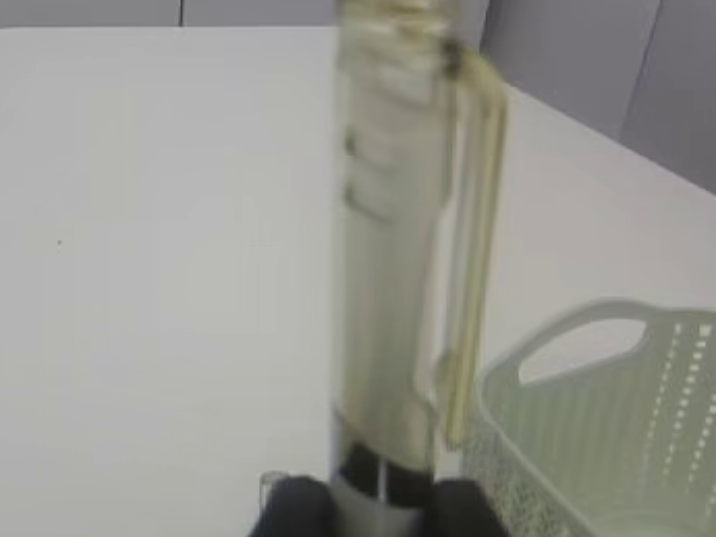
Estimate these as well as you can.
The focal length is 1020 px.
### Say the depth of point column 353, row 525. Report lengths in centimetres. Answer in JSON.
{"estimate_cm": 11.3}

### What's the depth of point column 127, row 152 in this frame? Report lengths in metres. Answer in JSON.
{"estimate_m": 0.651}

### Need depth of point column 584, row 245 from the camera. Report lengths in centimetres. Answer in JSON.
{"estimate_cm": 64.2}

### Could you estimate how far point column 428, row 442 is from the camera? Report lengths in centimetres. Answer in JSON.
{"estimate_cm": 11.3}

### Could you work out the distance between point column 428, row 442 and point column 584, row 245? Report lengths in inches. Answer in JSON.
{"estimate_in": 21.5}

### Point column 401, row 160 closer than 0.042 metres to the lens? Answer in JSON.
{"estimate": false}

